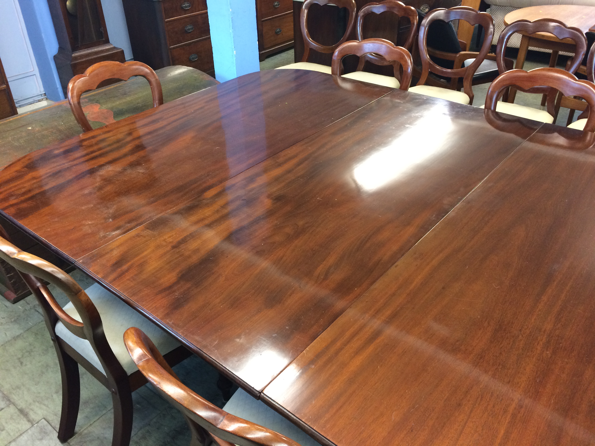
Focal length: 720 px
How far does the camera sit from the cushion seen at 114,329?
2.30 m
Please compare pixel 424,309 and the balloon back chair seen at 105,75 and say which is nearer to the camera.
pixel 424,309
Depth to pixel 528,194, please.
2.33 m
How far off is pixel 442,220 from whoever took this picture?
2.23 m
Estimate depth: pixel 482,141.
2.64 m
